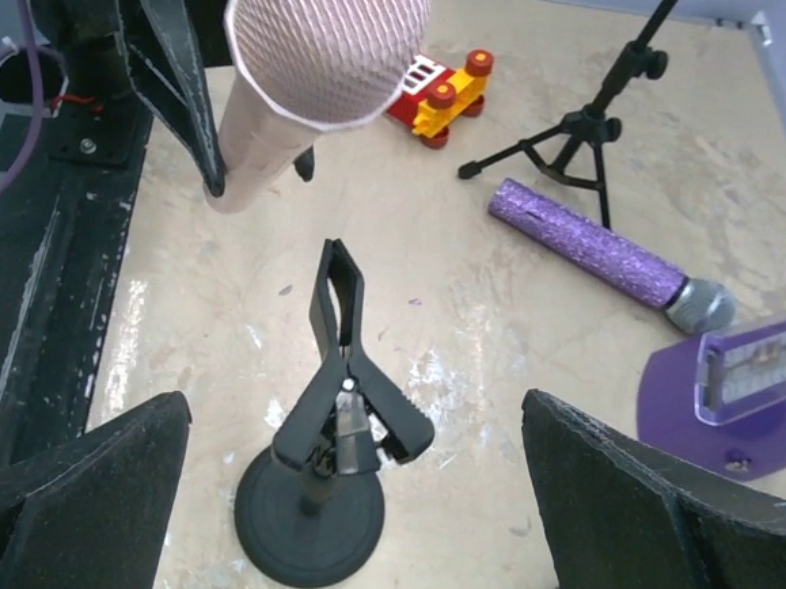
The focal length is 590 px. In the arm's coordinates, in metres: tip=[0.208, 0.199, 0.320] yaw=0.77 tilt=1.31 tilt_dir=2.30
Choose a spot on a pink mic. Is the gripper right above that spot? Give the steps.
Pink mic: at (325, 53)
Spot straight below the gripper: (334, 478)
Gap right in the image ≈ -0.013 m
Gap up in the image ≈ 0.074 m
Image right, in the arm's axes = (cos(yaw), sin(yaw)) = (cos(0.77), sin(0.77)) = (0.718, 0.696)
Image up, in the arm's axes = (-sin(yaw), cos(yaw)) = (-0.696, 0.718)
Move = gap right × image right + gap up × image up = -0.013 × (0.718, 0.696) + 0.074 × (-0.696, 0.718) = (-0.061, 0.044) m
New position = tip + move = (0.208, 0.199) + (-0.061, 0.044) = (0.147, 0.243) m
Distance to move = √((-0.061)² + 0.044²) = 0.075 m
Lined up (within 0.02 m)? 0.075 ≥ 0.02, so no
